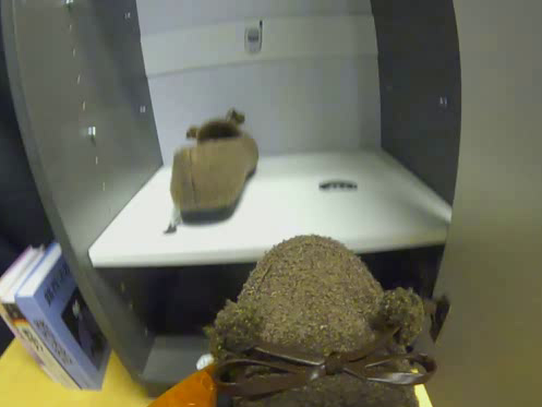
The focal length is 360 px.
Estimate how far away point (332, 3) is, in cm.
41.6
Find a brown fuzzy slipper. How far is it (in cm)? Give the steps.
Location: (214, 165)
Edge pixels: (180, 150), (245, 183)
Span in the image = sqrt((245 - 180)**2 + (183 - 150)**2) = 73 px
Real span ~ 7.1 cm
Distance from the camera = focal length * real span / span in the image = 360 * 7.1 / 73 = 35.0 cm
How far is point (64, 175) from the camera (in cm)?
28.4
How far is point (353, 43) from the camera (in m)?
0.442
